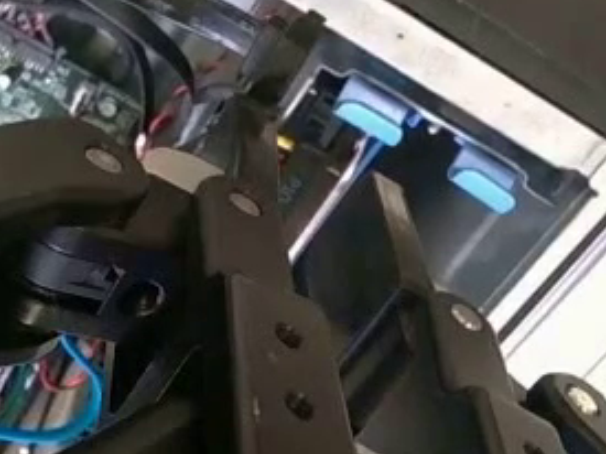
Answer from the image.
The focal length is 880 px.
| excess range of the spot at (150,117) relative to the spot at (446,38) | 13 centimeters. |
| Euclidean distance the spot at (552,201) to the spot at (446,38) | 5 centimeters. |
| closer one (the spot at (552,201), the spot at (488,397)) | The spot at (488,397). |
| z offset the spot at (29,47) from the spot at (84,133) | 21 centimeters. |
